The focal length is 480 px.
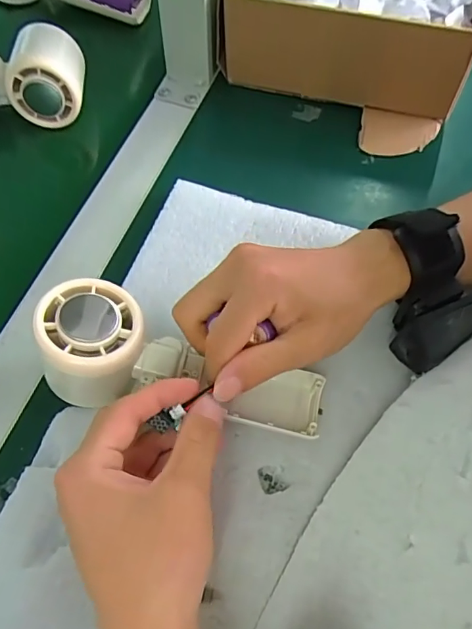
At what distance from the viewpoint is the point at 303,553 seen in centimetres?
24.2

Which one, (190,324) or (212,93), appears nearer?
(190,324)

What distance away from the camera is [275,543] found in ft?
0.83

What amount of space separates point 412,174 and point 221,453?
283 millimetres

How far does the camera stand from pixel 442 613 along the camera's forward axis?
0.734 ft

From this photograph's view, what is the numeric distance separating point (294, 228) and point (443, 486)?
7.93 inches

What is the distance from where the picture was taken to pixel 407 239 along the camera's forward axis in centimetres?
28.1

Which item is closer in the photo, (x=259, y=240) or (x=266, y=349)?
(x=266, y=349)

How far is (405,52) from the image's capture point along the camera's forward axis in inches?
15.74

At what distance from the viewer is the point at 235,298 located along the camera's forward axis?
0.815 ft

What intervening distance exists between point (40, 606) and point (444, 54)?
46.1 centimetres

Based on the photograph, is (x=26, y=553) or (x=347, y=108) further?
(x=347, y=108)

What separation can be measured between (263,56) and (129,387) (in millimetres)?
311

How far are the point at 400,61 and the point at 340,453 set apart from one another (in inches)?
12.26

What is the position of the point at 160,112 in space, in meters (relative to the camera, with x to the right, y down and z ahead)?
(-0.065, -0.172, 0.450)

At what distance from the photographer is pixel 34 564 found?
24.2 cm

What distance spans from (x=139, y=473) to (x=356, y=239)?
0.19 metres

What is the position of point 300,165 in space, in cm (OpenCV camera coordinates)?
(5.5, -12.2, 42.6)

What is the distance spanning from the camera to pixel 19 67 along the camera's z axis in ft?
1.30

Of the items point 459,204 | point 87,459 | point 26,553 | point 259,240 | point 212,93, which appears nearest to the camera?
point 87,459

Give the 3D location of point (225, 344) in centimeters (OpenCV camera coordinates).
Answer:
(-0.5, 1.6, 24.9)

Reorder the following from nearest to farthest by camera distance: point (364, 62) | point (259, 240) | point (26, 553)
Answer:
point (26, 553)
point (259, 240)
point (364, 62)

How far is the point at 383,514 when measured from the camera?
0.25 metres
